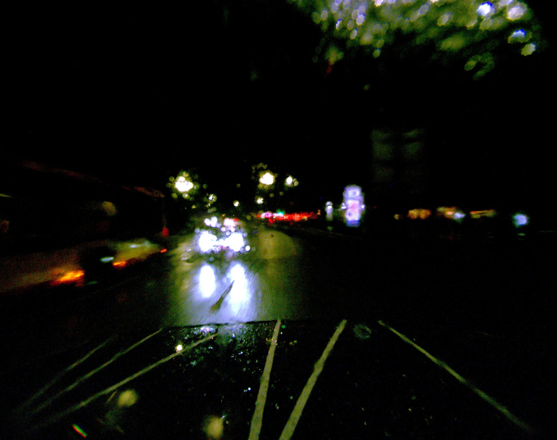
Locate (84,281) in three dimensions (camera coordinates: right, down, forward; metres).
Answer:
(-4.88, 1.50, 4.90)

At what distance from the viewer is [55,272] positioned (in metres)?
4.21

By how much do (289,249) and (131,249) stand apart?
7.20 metres

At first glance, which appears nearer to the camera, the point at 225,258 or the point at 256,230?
the point at 225,258

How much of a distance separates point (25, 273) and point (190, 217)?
73.2m

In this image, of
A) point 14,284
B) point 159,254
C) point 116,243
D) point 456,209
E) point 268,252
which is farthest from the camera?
point 456,209

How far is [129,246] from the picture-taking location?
6.32 meters

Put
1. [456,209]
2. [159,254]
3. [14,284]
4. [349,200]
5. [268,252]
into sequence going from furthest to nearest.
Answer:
[456,209] → [349,200] → [268,252] → [159,254] → [14,284]

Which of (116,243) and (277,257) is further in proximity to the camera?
(277,257)

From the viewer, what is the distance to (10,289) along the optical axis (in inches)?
138

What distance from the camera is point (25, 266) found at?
3710 mm

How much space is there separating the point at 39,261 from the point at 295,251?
872 cm

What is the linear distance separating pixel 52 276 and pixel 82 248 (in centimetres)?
81

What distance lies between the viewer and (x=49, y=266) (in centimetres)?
409

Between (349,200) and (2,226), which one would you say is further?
(349,200)

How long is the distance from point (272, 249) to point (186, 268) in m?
5.15

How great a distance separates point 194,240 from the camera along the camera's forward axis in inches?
778

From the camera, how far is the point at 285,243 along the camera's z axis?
1420 cm

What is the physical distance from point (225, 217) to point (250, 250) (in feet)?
11.0

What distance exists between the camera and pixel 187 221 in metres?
71.2

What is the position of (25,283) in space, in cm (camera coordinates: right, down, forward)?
(-482, 115, 371)

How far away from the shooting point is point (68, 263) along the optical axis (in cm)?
447

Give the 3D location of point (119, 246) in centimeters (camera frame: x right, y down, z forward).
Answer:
(-486, 75, 594)
